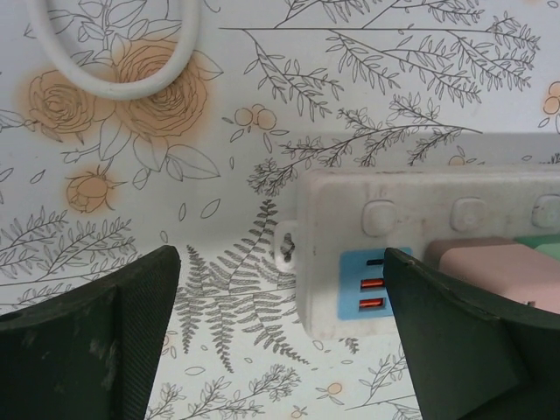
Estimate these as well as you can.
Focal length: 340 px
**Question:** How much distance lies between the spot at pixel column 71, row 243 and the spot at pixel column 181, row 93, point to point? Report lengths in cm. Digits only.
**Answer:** 8.8

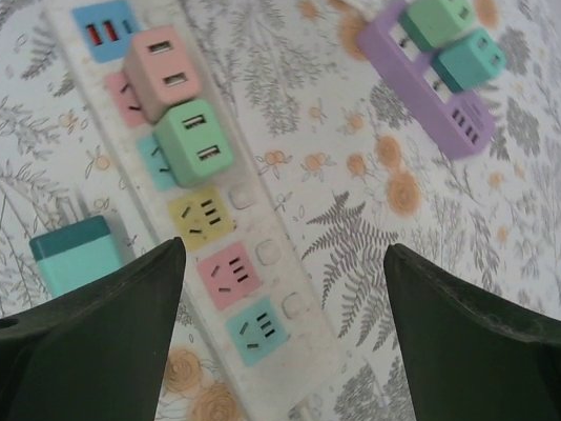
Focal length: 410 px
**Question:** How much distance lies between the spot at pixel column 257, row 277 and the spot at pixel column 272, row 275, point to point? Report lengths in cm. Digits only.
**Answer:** 1.1

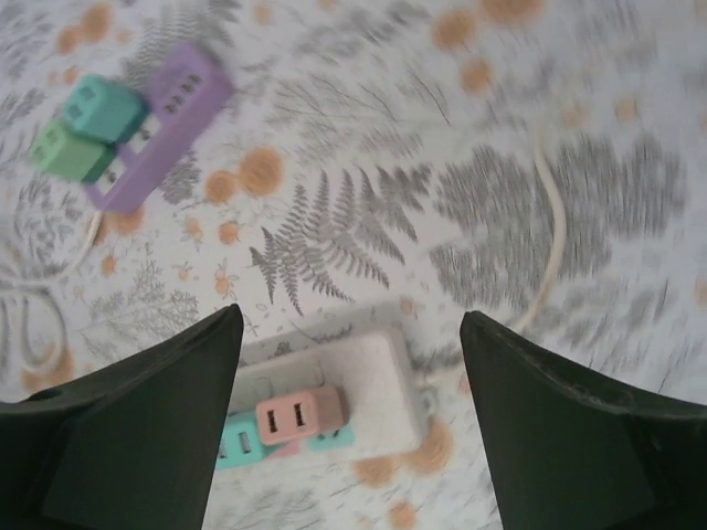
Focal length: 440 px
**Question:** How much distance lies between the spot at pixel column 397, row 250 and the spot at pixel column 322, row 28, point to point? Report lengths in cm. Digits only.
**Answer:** 18.3

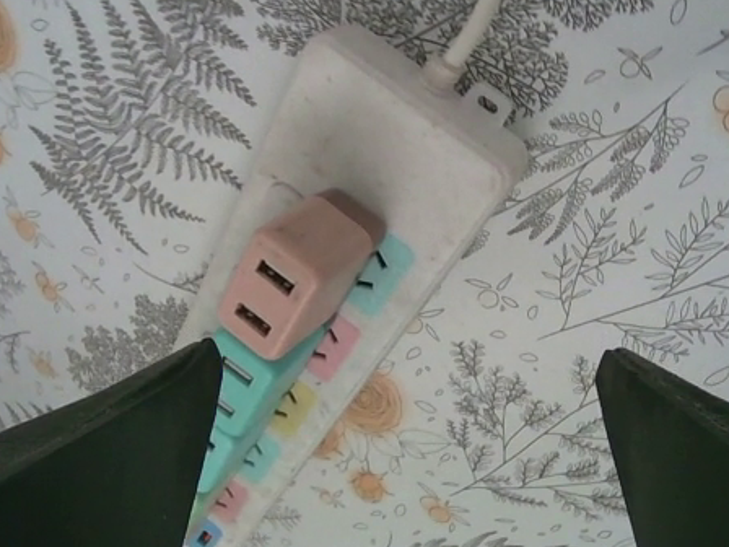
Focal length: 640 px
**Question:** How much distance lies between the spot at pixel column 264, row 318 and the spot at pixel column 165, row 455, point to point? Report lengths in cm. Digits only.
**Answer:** 7.6

